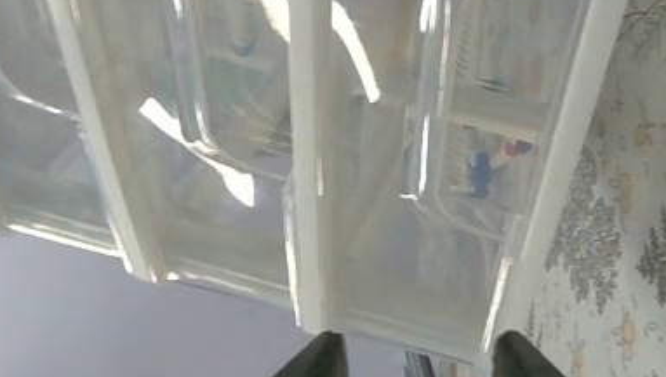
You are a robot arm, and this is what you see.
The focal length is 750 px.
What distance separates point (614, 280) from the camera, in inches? 12.1 in.
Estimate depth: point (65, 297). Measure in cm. 96.4 cm.
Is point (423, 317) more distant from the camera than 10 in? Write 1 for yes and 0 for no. 0
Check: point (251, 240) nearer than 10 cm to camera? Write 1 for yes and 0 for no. 0
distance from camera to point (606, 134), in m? 0.321 m.
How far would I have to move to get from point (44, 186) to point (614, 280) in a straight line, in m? 0.221 m.
